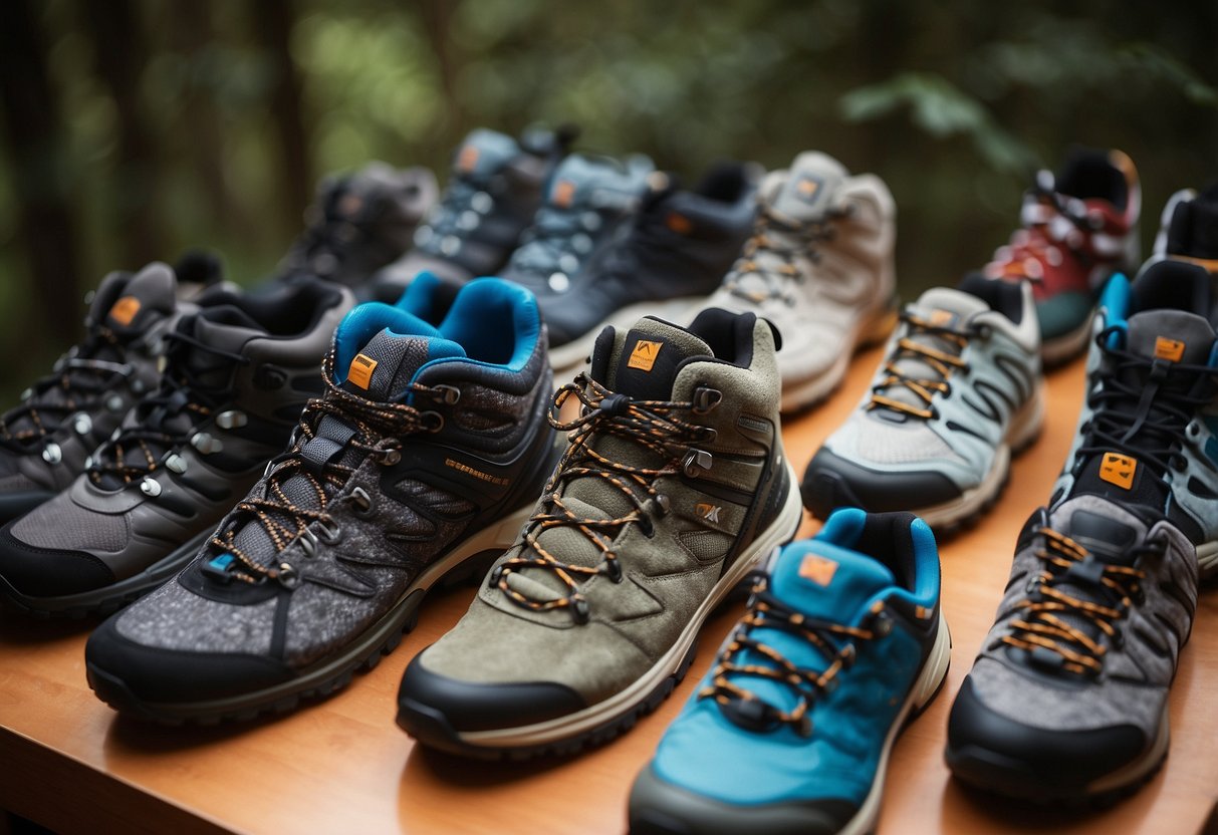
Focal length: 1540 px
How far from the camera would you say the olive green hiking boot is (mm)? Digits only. 773
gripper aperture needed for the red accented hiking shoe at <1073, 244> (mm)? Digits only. 88
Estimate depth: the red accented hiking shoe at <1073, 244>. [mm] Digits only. 1111
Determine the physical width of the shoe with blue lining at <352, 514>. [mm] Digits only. 103
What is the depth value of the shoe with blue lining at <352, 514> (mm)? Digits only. 802
